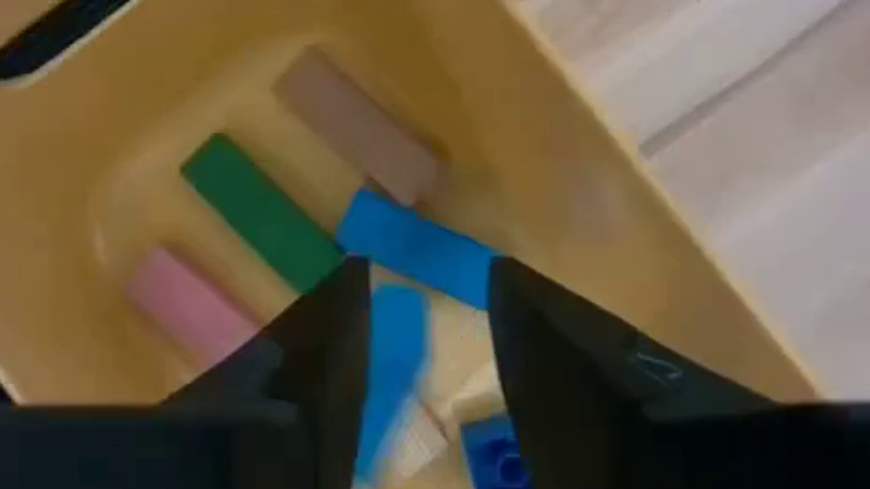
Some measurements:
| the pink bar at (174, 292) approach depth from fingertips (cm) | 12 |
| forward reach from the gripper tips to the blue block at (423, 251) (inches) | 5 |
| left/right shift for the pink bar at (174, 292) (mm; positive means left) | 96 |
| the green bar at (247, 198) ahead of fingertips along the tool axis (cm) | 13 |
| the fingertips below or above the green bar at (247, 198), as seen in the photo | below |
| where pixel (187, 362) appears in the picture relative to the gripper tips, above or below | below |
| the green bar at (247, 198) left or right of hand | left |
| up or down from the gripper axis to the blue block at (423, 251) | down |
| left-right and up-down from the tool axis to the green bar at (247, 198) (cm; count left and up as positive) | 6, -4 |
